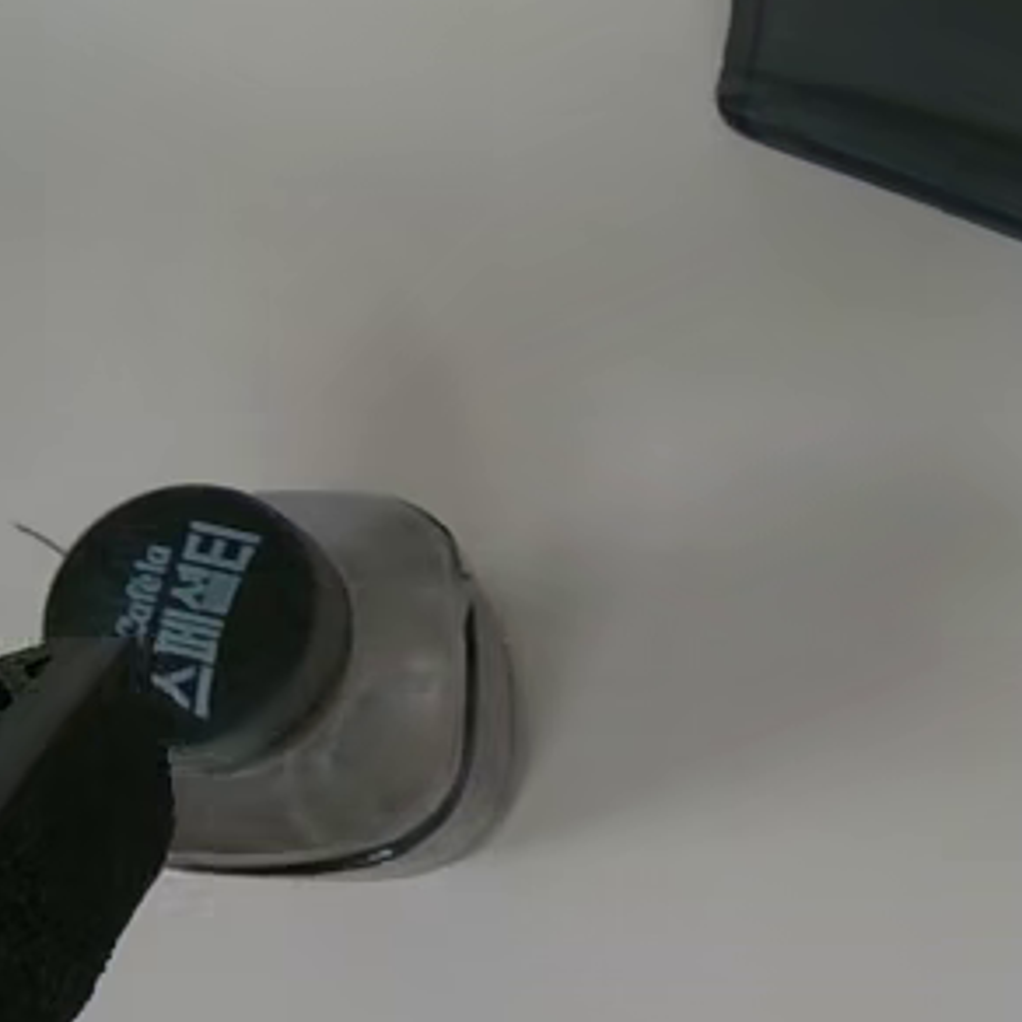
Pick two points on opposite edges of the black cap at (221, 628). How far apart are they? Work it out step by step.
Real size ~ 3.9 cm
Edge pixels: (105, 517), (310, 713)
Apparent size = sqrt((310 - 105)**2 + (713 - 517)**2) = 284 px
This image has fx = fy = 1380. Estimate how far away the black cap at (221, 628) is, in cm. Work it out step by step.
Distance from the camera = focal length * real size / apparent size = 1380 * 3.9 / 284 = 19.0 cm
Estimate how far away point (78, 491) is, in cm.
36.0
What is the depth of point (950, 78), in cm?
34.2
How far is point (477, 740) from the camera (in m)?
0.24
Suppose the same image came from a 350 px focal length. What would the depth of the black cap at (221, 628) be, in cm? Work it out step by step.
Distance from the camera = focal length * real size / apparent size = 350 * 3.9 / 284 = 4.8 cm
